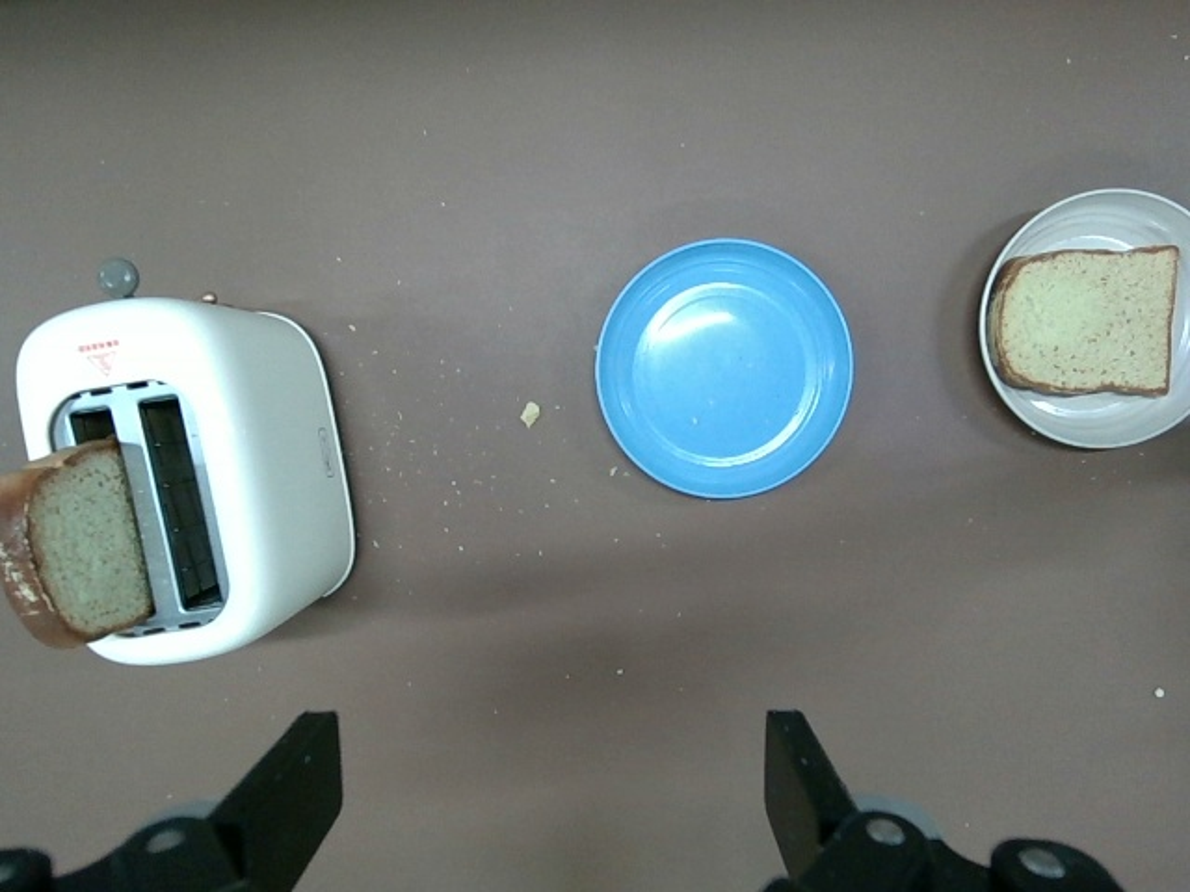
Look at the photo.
Compare the toaster at x=240, y=465 with the beige plate at x=1097, y=426: which one is closer to the camera?
The toaster.

Give me the width of the blue plate at x=727, y=368, please. Roughly is fine. Write numbers in words.
Twenty centimetres.

How far does the blue plate at x=727, y=368 lie from the point of view of this shot? Roughly is fine. Write numbers in words.
Fifty-seven centimetres.

